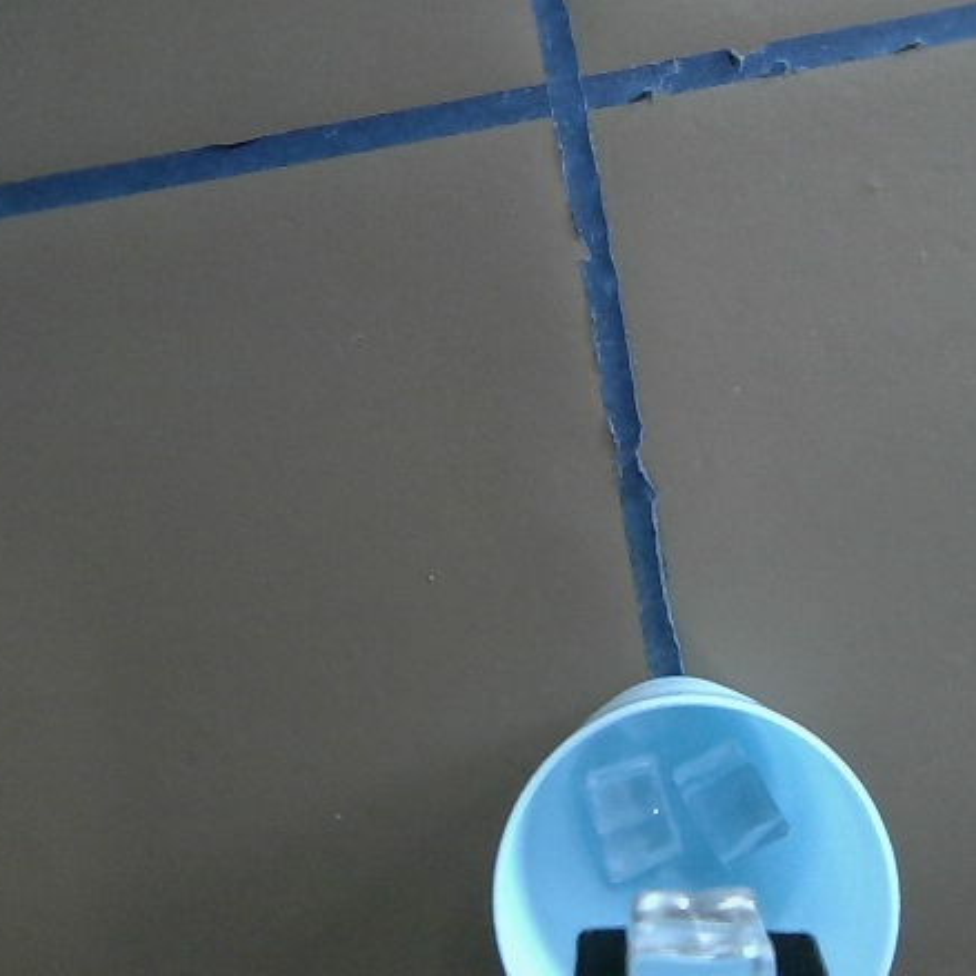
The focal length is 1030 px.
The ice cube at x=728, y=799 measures 0.021 m across.
